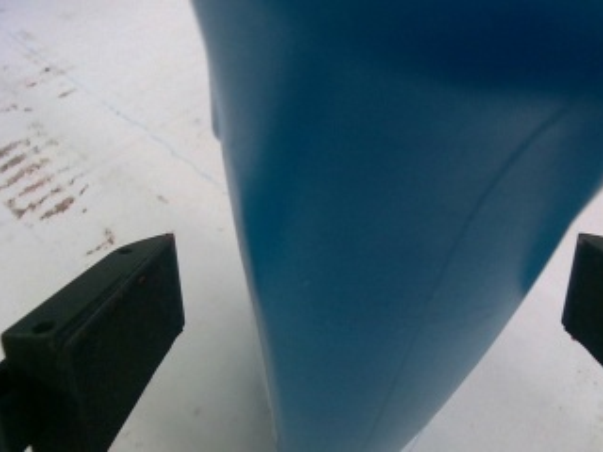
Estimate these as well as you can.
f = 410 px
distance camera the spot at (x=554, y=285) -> Approximately 186 mm.
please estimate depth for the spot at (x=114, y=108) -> I'd say 257 mm.
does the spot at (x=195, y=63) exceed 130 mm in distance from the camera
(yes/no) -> Yes
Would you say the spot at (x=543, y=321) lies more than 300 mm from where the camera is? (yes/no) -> No
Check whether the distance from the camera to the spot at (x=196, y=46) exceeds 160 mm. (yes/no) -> Yes
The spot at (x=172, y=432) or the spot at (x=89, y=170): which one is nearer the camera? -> Should be the spot at (x=172, y=432).
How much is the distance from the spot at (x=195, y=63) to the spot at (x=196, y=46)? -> Roughly 23 mm.
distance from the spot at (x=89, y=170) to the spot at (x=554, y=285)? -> Estimated: 242 mm.
